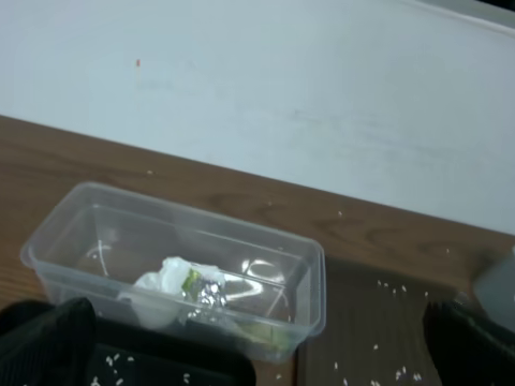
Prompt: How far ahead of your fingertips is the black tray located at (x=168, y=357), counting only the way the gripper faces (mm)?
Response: 194 millimeters in the pointing direction.

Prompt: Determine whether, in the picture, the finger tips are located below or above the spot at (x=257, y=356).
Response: The finger tips appear above the spot at (x=257, y=356) in the picture.

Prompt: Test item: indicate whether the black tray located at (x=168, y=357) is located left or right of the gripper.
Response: Left, judging by the image.

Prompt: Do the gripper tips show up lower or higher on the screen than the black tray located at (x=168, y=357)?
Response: In the camera image, the gripper tips appear higher than the black tray located at (x=168, y=357).

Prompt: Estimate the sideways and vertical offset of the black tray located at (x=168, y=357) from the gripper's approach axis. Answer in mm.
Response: Go 104 millimeters to the left and 261 millimeters down.

